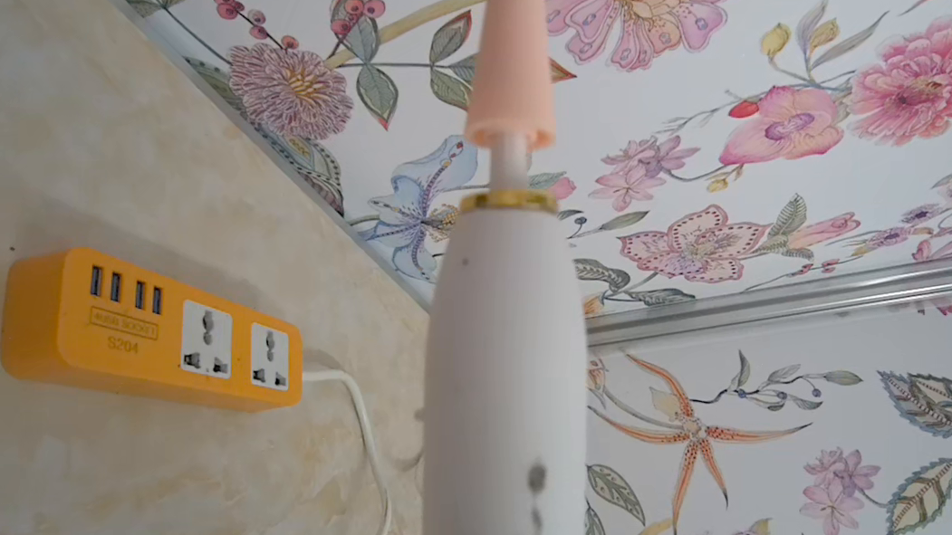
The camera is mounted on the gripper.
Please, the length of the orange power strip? 15.6 centimetres
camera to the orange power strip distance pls 26.0 centimetres
